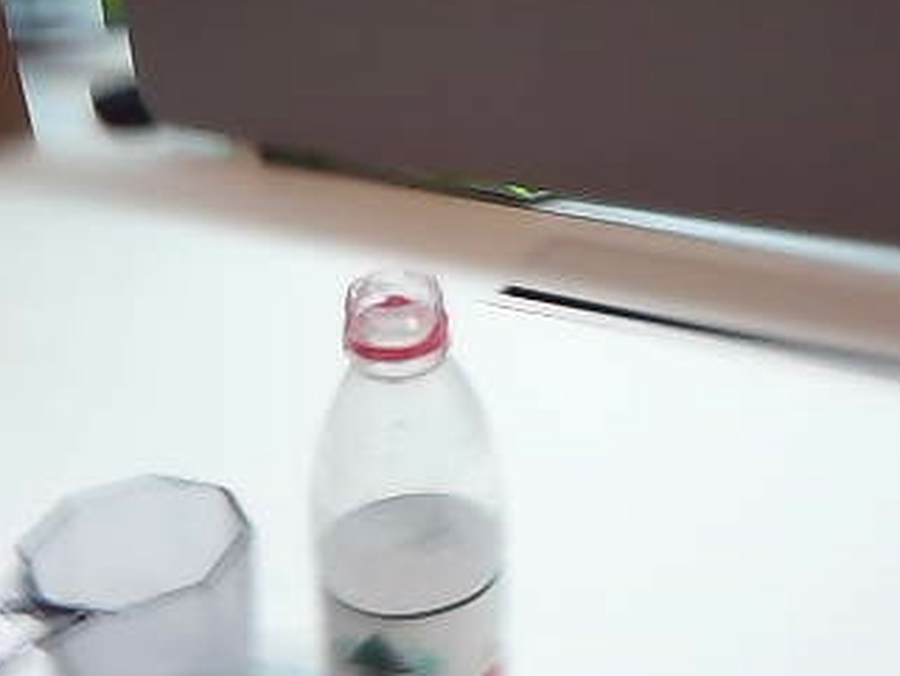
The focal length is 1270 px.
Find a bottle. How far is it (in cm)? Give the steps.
Pixel: (407, 500)
Edge pixels: (316, 540), (504, 528)
Size in the image = √((504 - 316)² + (540 - 528)²) = 188 px
Physical size ≈ 6.0 cm
Depth = focal length × physical size / size in the image = 1270 × 6.0 / 188 = 40.5 cm
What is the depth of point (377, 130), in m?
1.031
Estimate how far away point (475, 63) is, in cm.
96.2
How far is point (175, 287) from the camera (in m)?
0.890
